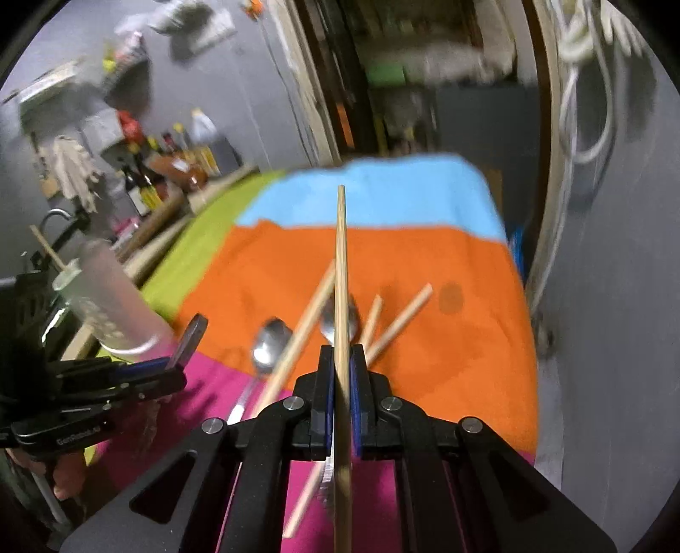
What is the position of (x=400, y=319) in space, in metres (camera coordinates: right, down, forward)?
(0.048, 0.027, 0.193)

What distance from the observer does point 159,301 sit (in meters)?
0.307

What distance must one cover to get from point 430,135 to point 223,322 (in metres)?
1.231

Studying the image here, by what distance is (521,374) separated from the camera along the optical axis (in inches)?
5.47

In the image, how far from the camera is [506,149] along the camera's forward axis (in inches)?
31.29

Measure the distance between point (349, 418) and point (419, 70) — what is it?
195.1 cm

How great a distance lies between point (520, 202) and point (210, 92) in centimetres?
129.9

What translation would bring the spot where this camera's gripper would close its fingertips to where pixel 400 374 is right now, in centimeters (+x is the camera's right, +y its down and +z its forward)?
(4.1, 2.4, 3.5)

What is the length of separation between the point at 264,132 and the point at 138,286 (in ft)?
1.842

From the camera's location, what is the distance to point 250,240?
0.325 metres

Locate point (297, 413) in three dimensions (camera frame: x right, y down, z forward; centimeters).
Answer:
(-1.3, 4.1, 7.6)

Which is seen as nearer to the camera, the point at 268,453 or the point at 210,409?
the point at 268,453

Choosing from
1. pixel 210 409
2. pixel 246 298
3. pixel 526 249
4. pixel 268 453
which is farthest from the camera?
pixel 526 249

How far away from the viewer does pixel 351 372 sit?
4.13 inches

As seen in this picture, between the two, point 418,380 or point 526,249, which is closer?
point 418,380

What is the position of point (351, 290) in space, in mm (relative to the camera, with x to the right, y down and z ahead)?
(13, 6, 234)

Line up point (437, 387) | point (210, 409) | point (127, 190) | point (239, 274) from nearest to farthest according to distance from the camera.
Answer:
1. point (437, 387)
2. point (210, 409)
3. point (239, 274)
4. point (127, 190)

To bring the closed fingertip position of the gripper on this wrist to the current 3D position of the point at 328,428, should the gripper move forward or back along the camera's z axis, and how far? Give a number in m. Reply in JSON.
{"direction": "back", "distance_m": 0.057}

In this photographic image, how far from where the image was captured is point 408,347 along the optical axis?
178 mm

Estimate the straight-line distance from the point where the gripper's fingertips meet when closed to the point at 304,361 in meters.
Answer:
0.069

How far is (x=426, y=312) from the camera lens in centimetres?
19.5

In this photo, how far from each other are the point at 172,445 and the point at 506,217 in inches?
52.30

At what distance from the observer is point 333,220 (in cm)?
31.7

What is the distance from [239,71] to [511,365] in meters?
0.877

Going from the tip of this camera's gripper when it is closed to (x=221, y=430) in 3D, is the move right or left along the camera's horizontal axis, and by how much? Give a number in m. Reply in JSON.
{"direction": "left", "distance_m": 0.036}

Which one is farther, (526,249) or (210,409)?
(526,249)

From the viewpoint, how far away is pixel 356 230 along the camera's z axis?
0.290 meters
